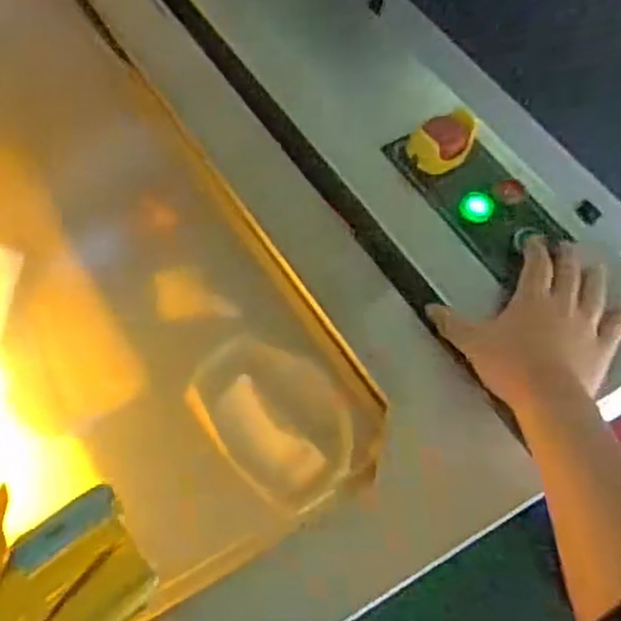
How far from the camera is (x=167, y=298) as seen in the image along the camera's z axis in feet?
3.22

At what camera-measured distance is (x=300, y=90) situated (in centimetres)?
163.2

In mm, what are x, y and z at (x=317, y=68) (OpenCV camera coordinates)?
(5, -525, 1602)

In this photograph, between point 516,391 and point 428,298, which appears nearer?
point 516,391

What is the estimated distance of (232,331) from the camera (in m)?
0.95

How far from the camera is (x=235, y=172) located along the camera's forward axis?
0.71 m

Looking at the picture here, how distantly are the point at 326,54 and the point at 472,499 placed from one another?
3.853 ft

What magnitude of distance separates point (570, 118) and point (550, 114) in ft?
0.11

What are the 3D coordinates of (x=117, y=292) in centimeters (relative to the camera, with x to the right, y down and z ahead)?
(-27.1, -2.5, 98.7)

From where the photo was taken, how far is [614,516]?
20.29 inches

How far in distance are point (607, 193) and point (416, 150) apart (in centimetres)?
69.8

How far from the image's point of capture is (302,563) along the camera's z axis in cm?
66.5

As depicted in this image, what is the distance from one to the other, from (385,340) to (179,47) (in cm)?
37.9

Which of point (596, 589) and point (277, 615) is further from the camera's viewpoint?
point (277, 615)

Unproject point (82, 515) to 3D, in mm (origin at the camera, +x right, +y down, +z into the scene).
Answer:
(-188, 169, 581)

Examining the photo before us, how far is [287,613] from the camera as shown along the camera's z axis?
0.66 meters

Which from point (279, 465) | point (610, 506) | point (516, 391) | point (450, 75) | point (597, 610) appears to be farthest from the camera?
point (450, 75)

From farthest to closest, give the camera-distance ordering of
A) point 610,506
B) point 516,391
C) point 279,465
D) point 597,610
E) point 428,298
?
1. point 279,465
2. point 428,298
3. point 516,391
4. point 610,506
5. point 597,610

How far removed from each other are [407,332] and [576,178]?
0.81 m

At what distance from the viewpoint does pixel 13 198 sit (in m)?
0.95

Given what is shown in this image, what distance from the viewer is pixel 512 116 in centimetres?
136.9

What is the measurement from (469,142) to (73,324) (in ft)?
1.80

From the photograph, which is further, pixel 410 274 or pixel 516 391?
pixel 410 274
